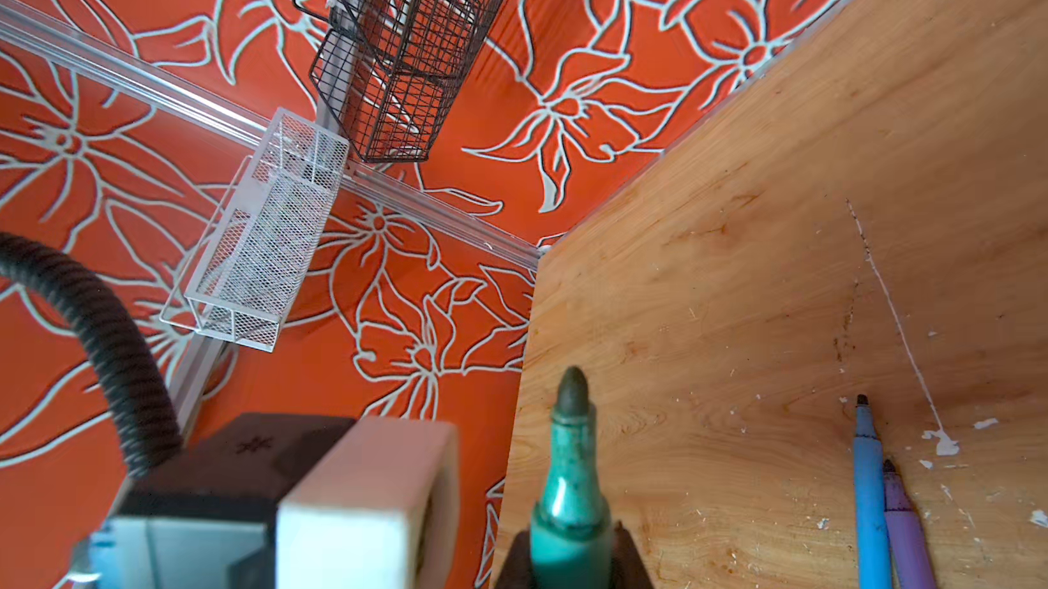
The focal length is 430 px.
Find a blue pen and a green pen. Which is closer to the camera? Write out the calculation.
Blue pen: pixel (870, 481), depth ≈ 24.9 cm
Green pen: pixel (572, 526), depth ≈ 7.1 cm
Comparison: 7.1 < 24.9
Answer: green pen
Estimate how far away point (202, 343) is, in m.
0.531
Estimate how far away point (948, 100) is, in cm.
28.7
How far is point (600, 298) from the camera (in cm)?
59.4
